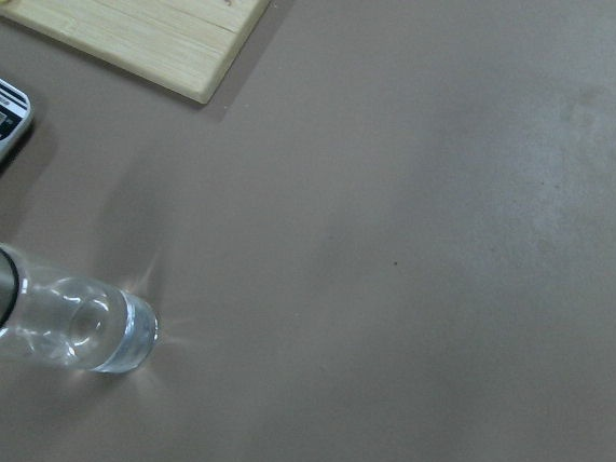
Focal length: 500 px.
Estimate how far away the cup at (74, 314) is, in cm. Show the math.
True span ≈ 5.6 cm
Opposite edges: (67, 367), (80, 276)
Apparent span = √((80 − 67)² + (367 − 276)²) = 92 px
Distance from the camera = focal length × true span / apparent span = 500 × 5.6 / 92 = 30.4 cm
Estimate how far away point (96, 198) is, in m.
0.416
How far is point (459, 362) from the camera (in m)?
0.361
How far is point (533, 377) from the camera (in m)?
0.355
